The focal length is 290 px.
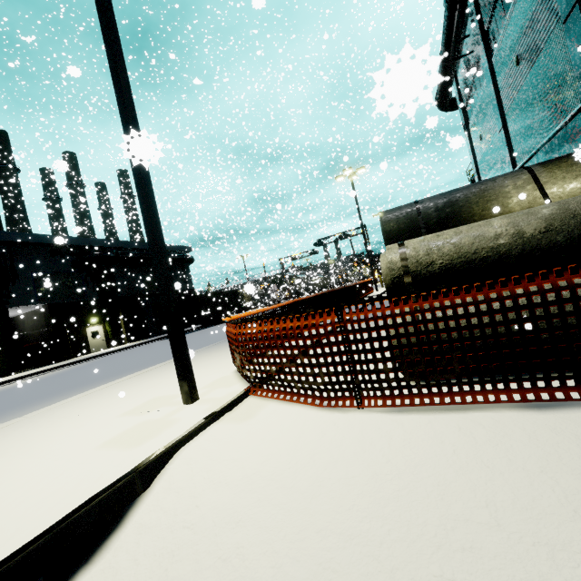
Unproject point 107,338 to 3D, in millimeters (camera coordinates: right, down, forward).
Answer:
(-17730, 4619, 28156)

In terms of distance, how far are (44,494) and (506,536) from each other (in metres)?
3.58

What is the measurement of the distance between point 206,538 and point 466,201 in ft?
33.9

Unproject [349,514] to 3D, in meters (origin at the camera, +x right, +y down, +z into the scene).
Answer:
(0.37, 1.41, 1.83)

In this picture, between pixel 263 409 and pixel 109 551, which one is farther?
pixel 263 409

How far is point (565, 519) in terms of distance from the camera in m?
1.47

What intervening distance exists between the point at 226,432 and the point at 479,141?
25357mm

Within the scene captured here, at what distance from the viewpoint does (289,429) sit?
3.17 metres

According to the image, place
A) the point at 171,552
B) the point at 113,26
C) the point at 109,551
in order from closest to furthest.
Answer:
the point at 171,552, the point at 109,551, the point at 113,26

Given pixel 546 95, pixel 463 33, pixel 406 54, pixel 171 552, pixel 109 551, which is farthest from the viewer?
pixel 463 33

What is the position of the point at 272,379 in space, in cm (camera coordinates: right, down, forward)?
(-25, 126, 412)

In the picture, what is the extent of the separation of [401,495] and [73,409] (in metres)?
6.45

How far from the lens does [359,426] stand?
2.92 m

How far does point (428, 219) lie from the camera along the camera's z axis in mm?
9484

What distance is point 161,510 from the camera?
2.54 m

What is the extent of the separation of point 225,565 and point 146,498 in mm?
1377

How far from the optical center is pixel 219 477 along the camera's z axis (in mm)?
2615

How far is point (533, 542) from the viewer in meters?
1.40

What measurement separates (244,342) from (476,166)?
2562cm

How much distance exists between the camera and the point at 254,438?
123 inches

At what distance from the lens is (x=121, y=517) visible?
105 inches

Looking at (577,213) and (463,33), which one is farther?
(463,33)

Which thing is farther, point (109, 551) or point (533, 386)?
point (533, 386)
